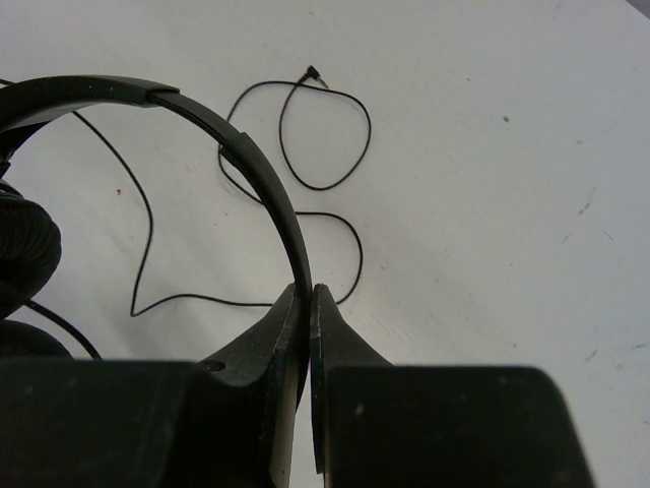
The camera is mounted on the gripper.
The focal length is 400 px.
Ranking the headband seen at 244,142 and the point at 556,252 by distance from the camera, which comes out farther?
the point at 556,252
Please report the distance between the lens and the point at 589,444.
31.0 centimetres
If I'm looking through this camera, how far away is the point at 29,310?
32.5 centimetres
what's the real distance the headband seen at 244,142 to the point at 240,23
36.7 centimetres
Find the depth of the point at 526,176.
37.3 centimetres
